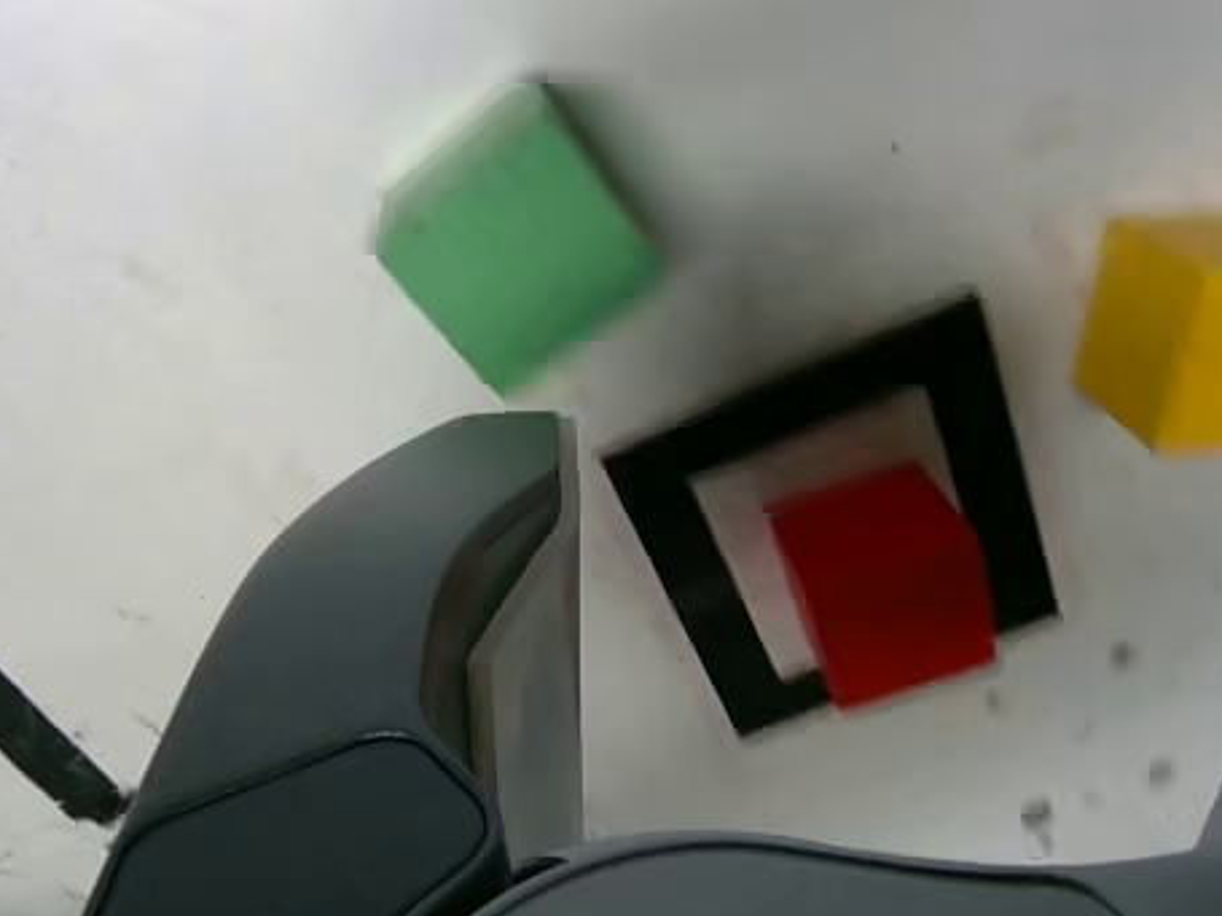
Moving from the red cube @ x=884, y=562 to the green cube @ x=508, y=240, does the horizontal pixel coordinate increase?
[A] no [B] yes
A
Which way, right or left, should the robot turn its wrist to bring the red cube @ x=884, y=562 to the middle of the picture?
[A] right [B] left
A
